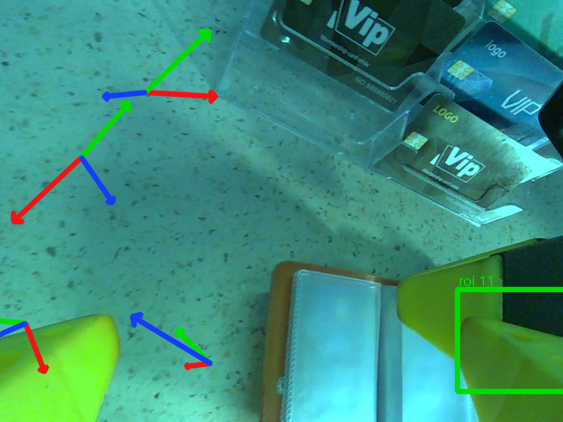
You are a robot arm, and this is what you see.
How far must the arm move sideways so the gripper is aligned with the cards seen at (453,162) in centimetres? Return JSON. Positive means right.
{"right_cm": 9.9}
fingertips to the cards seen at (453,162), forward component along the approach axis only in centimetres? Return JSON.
{"value_cm": 12.8}
